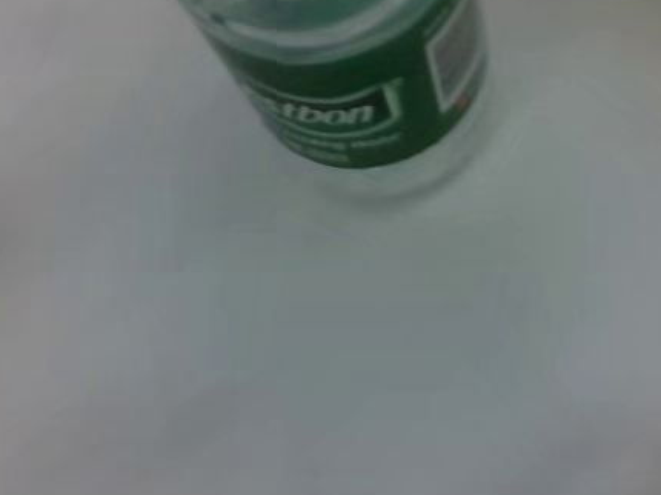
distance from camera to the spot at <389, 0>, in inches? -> Relative to the camera, the spot at <389, 0> sits at a depth of 6.3 inches.
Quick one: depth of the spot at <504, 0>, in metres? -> The spot at <504, 0> is at a depth of 0.255 metres.
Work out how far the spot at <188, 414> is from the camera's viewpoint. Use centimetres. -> Measured from the camera, the spot at <188, 414> is 23.9 centimetres away.
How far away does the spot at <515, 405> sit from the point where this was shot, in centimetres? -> The camera sees the spot at <515, 405> at a depth of 22.3 centimetres.
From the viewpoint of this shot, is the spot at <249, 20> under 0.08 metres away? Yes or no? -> No.
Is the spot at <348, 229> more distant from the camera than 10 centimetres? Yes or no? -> Yes.
